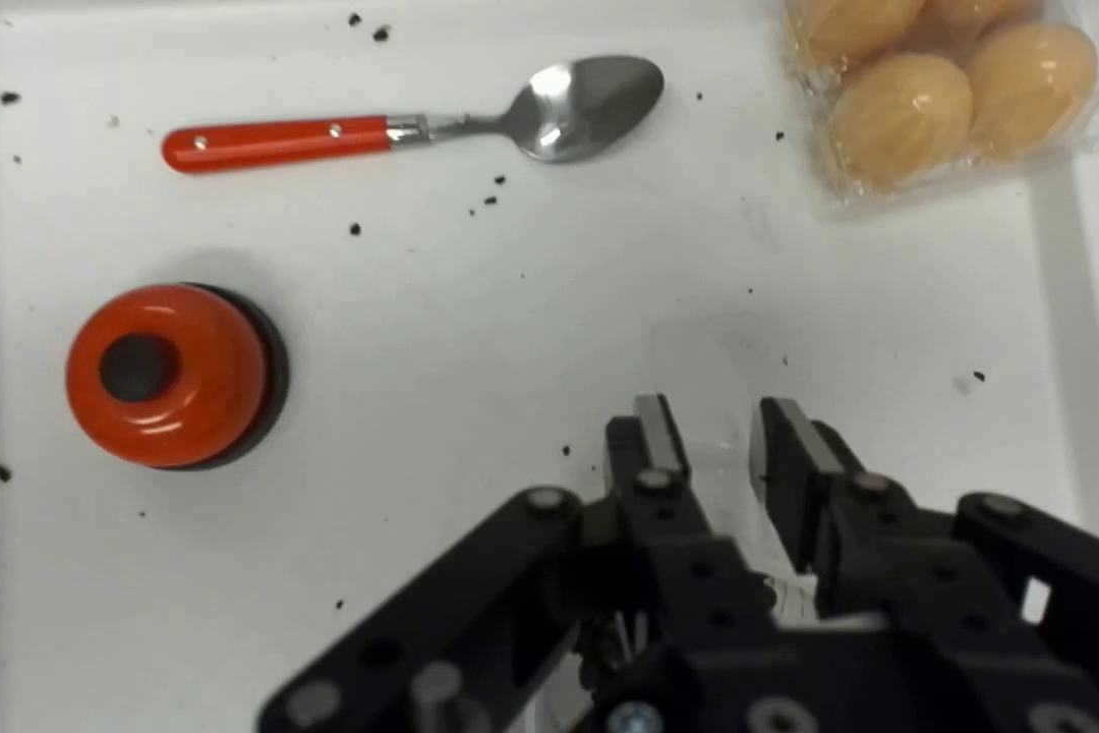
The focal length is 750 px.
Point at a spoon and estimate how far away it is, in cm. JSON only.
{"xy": [582, 103], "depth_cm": 28.8}
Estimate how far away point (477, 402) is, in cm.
28.6
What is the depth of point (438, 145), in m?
0.30
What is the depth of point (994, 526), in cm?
11.7
